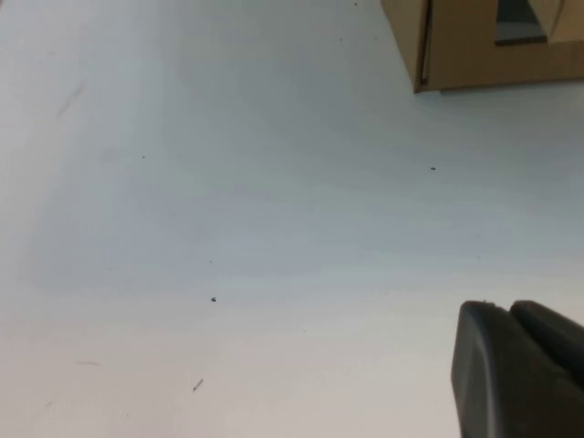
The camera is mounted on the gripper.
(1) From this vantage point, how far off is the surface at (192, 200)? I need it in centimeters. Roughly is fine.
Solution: 34 centimeters
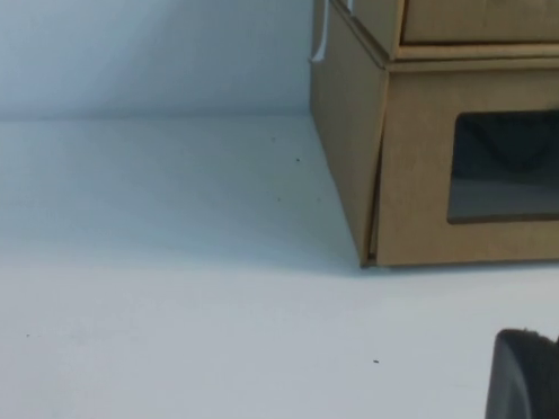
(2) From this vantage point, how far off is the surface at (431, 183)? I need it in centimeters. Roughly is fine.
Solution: 41 centimeters
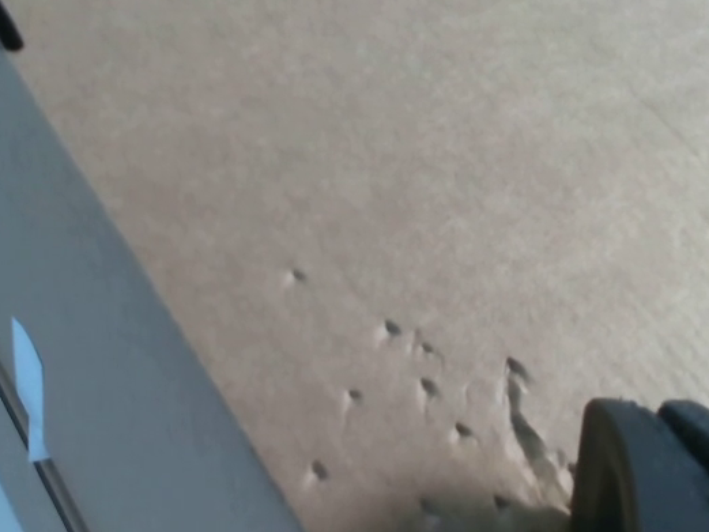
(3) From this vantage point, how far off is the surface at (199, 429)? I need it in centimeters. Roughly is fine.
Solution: 13 centimeters
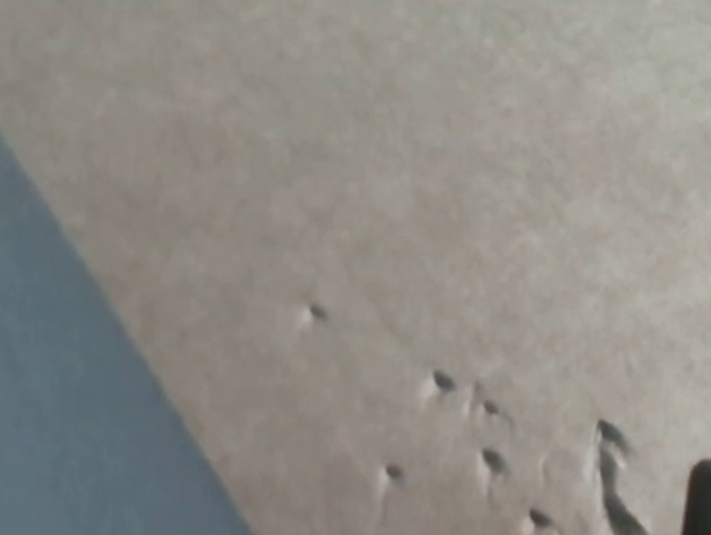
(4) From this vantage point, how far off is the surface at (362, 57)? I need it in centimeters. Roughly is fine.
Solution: 15 centimeters
